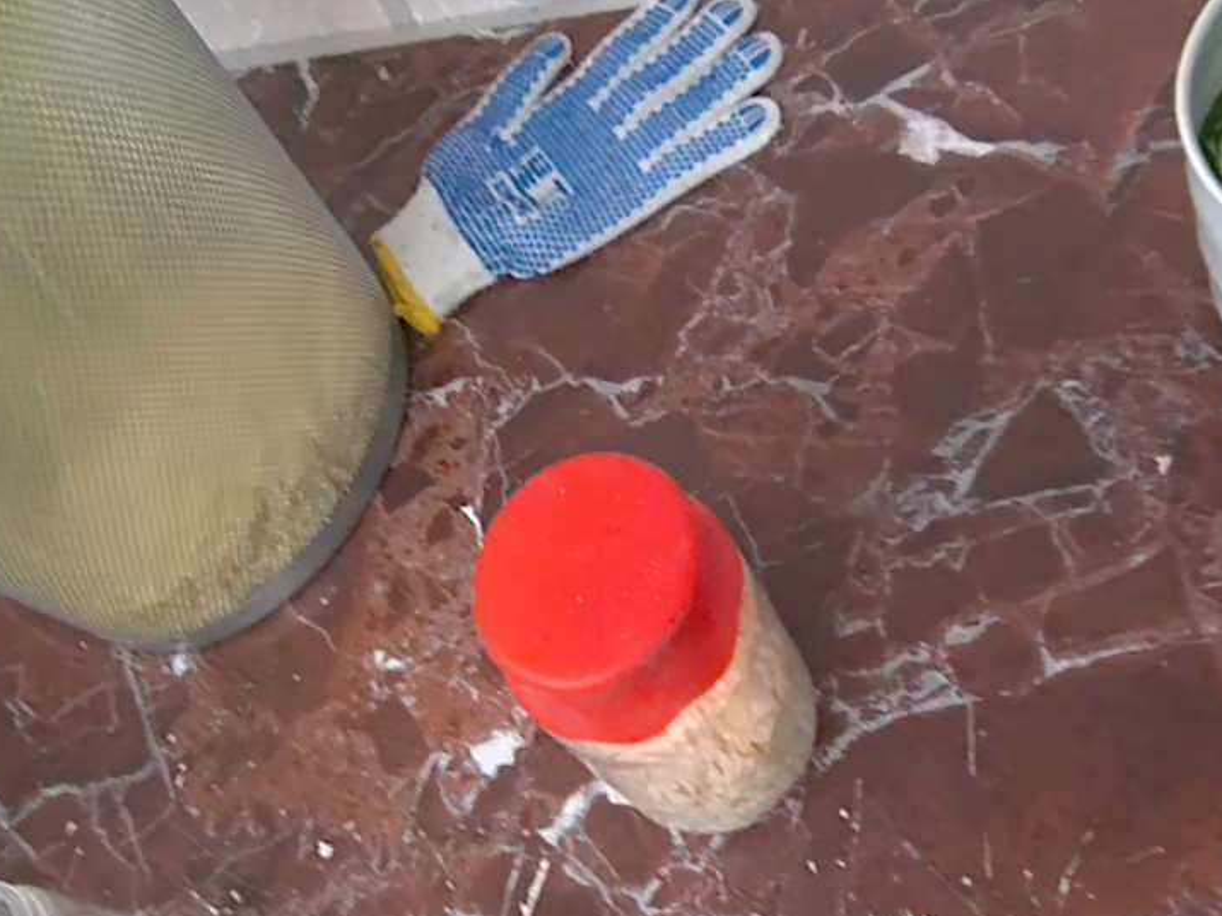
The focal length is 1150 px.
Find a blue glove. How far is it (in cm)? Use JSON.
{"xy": [551, 170], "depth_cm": 57.0}
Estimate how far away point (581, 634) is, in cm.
29.5
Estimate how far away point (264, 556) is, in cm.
49.6
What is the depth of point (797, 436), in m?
0.447
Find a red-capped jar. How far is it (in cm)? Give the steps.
Location: (641, 646)
Endpoints: (557, 737), (739, 554)
Apparent size = sqrt((739 - 557)**2 + (737 - 554)**2) = 258 px
Real size ~ 6.6 cm
Distance = focal length * real size / apparent size = 1150 * 6.6 / 258 = 29.4 cm
